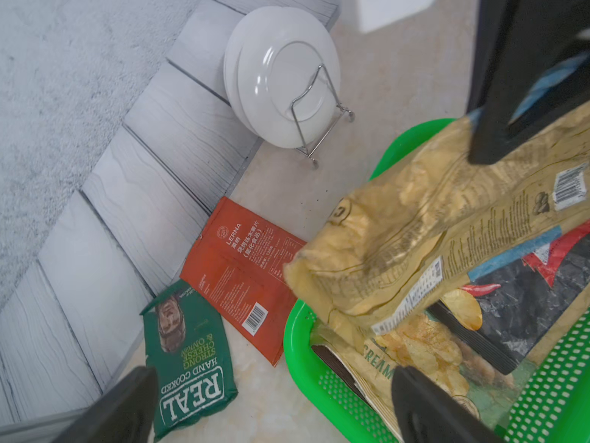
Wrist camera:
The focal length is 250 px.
Operator: To tow the dark green REAL bag at [188, 349] closer to the centre of the photo, which side of it should the rope be tied to, left or right?
Robot: Right
Operator: Mirror this picture across its vertical midline: is the dark green REAL bag at [188, 349] now right or left of centre?
Robot: Right
